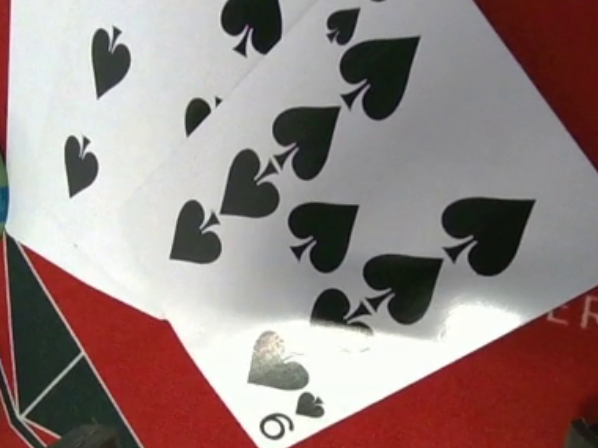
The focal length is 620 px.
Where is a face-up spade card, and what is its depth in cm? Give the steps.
Position in the image: (386, 203)
Edge pixels: (255, 72), (460, 356)
Apparent size = √((460 − 255)² + (356 − 72)²) = 350 px
Real size ≈ 6.1 cm
Depth = focal length × real size ÷ apparent size = 620 × 6.1 ÷ 350 = 10.8 cm
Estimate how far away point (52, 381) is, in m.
0.165
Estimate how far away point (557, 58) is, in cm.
8.7
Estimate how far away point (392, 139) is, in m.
0.099
